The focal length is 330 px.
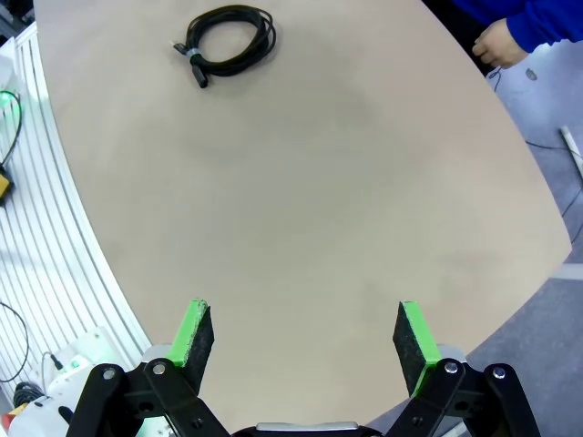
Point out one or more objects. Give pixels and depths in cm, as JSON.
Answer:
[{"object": "coil", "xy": [225, 41], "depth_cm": 40.8}]

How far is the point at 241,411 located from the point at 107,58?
0.540m

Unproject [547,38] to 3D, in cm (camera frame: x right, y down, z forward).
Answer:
(43.5, -32.1, 37.3)

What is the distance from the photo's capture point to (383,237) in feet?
1.282

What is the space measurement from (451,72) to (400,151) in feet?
0.536

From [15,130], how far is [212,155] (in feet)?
1.886

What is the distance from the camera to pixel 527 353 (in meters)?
1.242

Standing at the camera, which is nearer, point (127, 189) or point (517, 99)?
point (127, 189)

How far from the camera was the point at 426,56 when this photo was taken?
0.412m

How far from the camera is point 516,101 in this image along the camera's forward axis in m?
1.355

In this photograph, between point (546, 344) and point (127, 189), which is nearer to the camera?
point (127, 189)

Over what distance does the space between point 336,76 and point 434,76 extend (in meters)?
0.145

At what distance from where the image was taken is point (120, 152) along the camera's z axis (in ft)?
1.290

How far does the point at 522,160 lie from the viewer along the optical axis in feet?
1.324

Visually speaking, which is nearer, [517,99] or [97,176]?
[97,176]

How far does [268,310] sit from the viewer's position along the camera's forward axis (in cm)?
38.1

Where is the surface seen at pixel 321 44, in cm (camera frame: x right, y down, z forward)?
(3.9, -25.3, 41.0)

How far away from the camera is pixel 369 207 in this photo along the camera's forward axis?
39.3 centimetres
